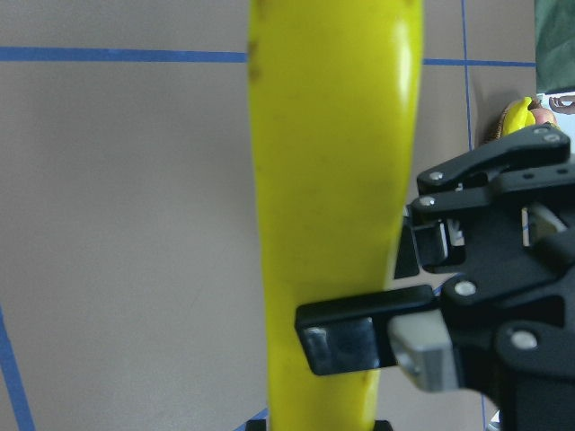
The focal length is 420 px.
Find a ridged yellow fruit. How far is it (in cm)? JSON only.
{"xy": [334, 66], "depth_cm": 9.8}
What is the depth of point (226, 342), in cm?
44.5
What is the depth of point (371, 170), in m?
0.110
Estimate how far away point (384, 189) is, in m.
0.113
